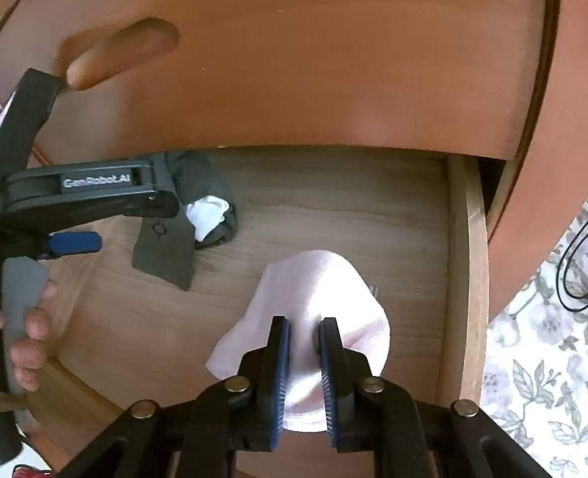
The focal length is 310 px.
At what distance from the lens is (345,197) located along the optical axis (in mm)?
253

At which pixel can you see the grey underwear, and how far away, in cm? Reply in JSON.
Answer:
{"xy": [165, 253], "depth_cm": 26.3}

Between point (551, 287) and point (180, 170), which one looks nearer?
point (180, 170)

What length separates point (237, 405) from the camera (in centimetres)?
7.2

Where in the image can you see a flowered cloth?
(568, 342)

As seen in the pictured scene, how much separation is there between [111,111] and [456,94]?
0.705 feet

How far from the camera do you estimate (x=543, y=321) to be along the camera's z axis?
1.069 feet

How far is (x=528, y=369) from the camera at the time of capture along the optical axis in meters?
0.30

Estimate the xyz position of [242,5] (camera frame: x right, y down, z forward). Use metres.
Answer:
(-0.023, -0.101, 0.103)

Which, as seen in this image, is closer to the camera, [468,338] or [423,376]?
[468,338]

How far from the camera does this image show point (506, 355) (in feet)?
1.06

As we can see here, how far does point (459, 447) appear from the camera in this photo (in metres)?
0.05

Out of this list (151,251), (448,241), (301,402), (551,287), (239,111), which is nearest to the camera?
(301,402)

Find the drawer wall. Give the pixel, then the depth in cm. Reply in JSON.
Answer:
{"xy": [469, 268], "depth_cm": 14.5}

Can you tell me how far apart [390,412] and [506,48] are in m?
0.14

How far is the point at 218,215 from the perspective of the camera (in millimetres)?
258

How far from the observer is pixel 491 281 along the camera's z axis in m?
0.21

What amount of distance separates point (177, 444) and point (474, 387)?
0.13m

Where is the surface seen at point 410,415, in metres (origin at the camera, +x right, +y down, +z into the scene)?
(0.028, 0.042, 0.061)

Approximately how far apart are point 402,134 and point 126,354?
0.867ft
